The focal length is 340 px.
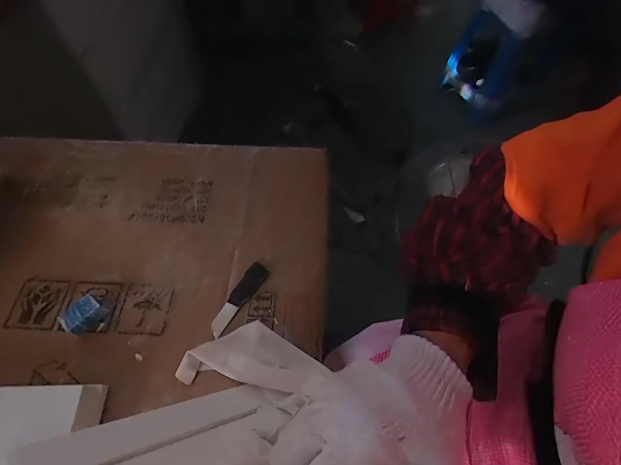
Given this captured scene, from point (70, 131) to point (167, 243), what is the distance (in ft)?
2.283

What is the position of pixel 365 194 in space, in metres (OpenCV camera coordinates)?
(0.251, -0.174, 1.585)

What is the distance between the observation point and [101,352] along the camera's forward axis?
404 millimetres

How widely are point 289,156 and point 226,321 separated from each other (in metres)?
0.284

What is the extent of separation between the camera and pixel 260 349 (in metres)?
0.381

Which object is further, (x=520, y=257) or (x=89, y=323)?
(x=89, y=323)

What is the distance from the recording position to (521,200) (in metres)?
0.286

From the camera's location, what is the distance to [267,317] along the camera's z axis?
42.5cm

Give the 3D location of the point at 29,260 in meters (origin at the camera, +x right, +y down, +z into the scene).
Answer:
(-0.377, 0.037, 0.461)

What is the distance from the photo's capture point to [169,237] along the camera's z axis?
480 mm

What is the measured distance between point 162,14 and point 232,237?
1303 millimetres

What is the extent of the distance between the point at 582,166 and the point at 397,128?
123.3cm

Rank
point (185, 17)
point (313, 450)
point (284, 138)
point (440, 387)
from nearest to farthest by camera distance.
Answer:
point (313, 450)
point (440, 387)
point (185, 17)
point (284, 138)

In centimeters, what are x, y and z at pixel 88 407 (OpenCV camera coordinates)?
(-23.1, 18.2, 35.8)

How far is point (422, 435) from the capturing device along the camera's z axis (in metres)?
0.197

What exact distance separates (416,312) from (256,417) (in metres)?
0.175

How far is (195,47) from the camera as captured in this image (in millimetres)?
1532

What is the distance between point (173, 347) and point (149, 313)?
56 mm

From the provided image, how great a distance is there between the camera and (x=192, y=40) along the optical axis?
1.501 metres

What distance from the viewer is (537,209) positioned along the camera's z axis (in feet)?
0.922

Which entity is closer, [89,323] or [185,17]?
[89,323]

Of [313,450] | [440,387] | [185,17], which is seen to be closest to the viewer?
[313,450]

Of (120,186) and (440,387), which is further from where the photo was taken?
(120,186)
